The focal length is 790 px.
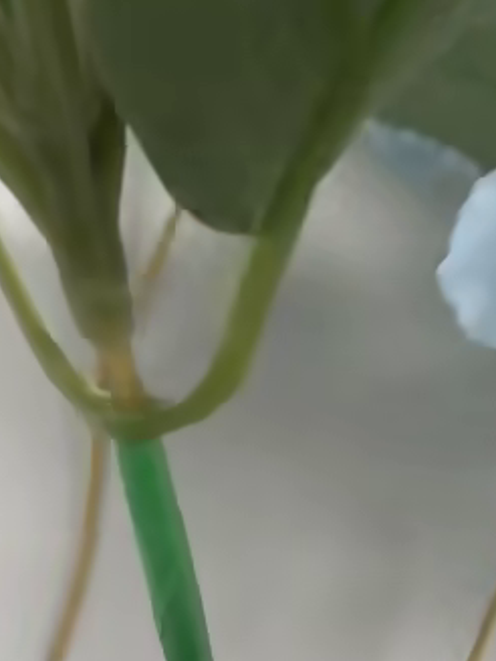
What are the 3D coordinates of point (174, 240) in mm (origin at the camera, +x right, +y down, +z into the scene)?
(-21, -25, 224)

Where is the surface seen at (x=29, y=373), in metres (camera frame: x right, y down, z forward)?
(-0.059, 0.012, 0.212)

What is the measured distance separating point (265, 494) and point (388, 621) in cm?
5.3

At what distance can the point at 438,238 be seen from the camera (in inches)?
9.47

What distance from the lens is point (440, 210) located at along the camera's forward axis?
0.241 metres

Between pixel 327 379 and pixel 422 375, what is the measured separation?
0.095 feet

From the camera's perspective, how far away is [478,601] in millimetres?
233

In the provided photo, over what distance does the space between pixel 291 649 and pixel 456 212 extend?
0.450 feet

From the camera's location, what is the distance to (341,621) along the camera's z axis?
0.224 meters

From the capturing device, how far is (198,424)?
0.723 feet

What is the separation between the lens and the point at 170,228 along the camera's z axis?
0.735ft

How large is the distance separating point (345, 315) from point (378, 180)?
0.041m

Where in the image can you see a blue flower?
(174,565)

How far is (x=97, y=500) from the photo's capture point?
8.36 inches

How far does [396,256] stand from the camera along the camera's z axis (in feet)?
0.779
